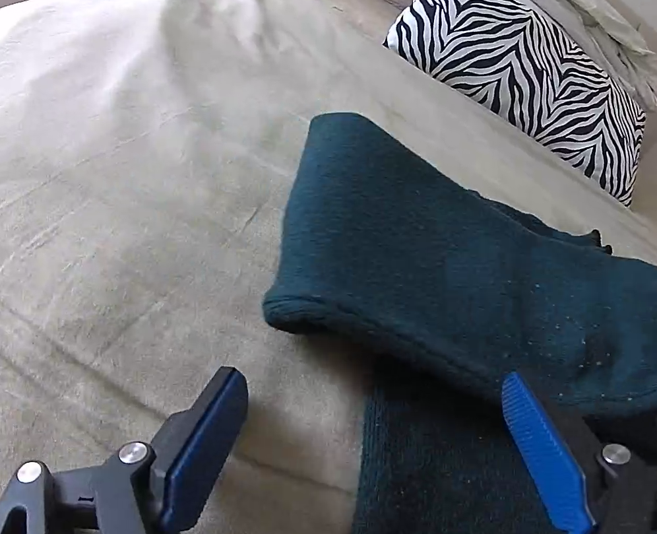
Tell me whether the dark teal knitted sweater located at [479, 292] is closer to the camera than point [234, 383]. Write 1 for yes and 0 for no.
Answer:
0
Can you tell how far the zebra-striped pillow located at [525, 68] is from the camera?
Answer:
24.3 in from the camera.
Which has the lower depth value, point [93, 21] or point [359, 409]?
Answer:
Point [359, 409], it seems.
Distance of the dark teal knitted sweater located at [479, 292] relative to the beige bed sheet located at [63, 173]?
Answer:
Roughly 7.6 in.
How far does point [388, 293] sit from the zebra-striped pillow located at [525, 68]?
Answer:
Around 27.4 in.
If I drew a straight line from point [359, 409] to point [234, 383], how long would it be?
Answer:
My estimate is 2.2 in.
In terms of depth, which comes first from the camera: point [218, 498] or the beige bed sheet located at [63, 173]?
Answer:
Point [218, 498] is nearer.
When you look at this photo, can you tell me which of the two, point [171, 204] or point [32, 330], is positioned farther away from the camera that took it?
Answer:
It would be point [171, 204].
